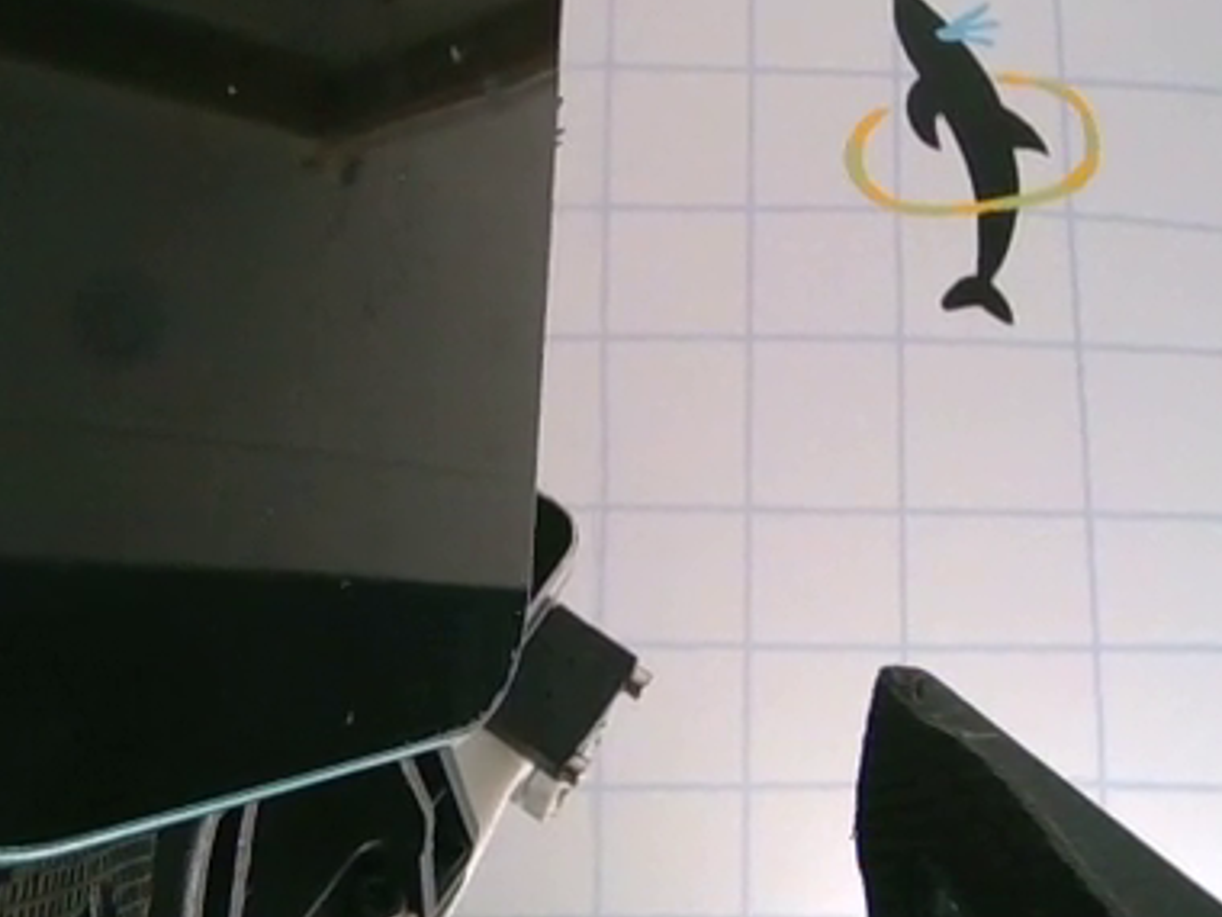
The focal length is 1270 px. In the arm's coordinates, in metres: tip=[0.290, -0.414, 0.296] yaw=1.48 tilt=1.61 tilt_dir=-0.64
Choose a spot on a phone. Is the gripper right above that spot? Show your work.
Phone: pixel (162, 493)
Going straight down, the gripper lands at: (328, 740)
Gap right in the picture ≈ 0.025 m, after correcting for the viewing angle (in raw pixels, the point is left of the landing spot)
Gap up in the picture ≈ -0.009 m, after correcting for the viewing angle (in raw pixels, the point is above the landing spot)
Picture right, in the arm's axes = (cos(yaw), sin(yaw)) = (cos(1.48), sin(1.48)) = (0.091, 0.996)
Picture up, in the arm's axes = (-sin(yaw), cos(yaw)) = (-0.996, 0.091)
Move = gap right × picture right + gap up × picture up = 0.025 × (0.091, 0.996) + (-0.009) × (-0.996, 0.091) = (0.011, 0.024) m
New position = tip + move = (0.290, -0.414) + (0.011, 0.024) = (0.301, -0.390) m
Distance to move = √(0.011² + 0.024²) = 0.026 m
Lined up (within 0.02 m)? 0.026 ≥ 0.02, so no
